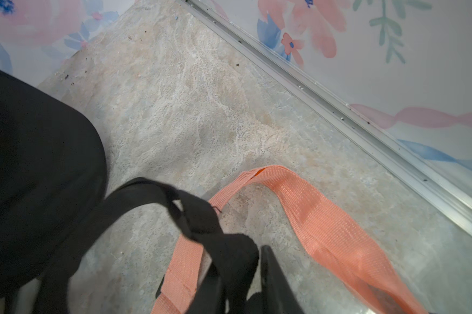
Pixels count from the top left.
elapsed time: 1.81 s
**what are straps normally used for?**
Straps are normally used for carrying, hanging or fastening things.

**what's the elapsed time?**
The elapsed time is 1.81 s.

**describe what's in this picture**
A black strap and a peach strap loop over a mottled grey-beige surface, with a dark rounded item at the left and white floral-patterned panels with a metal-looking rail along the top right.

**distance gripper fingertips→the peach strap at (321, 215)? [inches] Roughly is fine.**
4in

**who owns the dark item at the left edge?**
Can't tell who owns it from a photo.

